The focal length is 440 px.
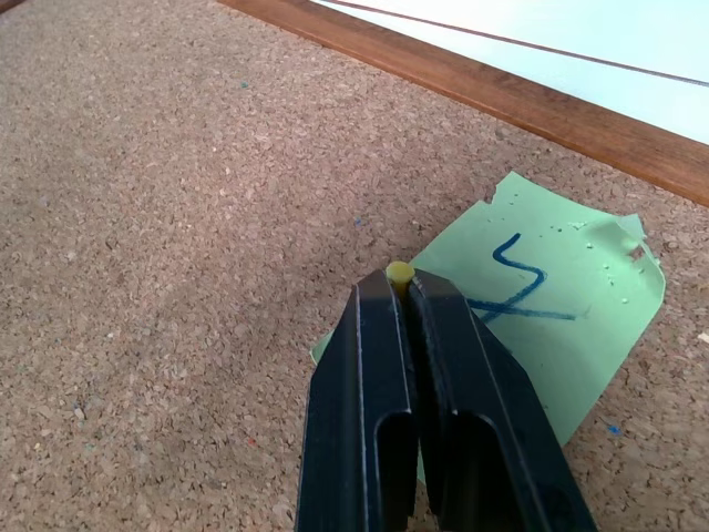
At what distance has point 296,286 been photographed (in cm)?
11.3

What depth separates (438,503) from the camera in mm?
67

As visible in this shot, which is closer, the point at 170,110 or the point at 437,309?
the point at 437,309

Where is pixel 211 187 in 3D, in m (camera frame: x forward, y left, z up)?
(0.137, 0.043, 0.025)

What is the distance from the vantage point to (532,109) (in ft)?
0.43

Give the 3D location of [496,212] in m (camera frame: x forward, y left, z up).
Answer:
(0.115, -0.039, 0.014)

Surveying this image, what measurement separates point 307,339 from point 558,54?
5.44 inches

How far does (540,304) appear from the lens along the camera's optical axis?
0.329ft

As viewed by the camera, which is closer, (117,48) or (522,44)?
(522,44)

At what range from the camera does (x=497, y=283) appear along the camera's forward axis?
105 millimetres

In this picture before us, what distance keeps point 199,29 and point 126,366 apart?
0.499 feet

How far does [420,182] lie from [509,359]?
0.220 ft

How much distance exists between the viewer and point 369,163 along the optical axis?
13.2cm

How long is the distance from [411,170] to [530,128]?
3.8 centimetres

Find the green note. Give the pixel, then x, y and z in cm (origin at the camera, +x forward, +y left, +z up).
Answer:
[565,321], at (9.7, -4.9, -1.2)

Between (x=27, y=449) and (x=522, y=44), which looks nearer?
(x=27, y=449)

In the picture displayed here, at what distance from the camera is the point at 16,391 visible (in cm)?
10.9

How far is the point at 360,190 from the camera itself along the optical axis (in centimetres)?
12.7
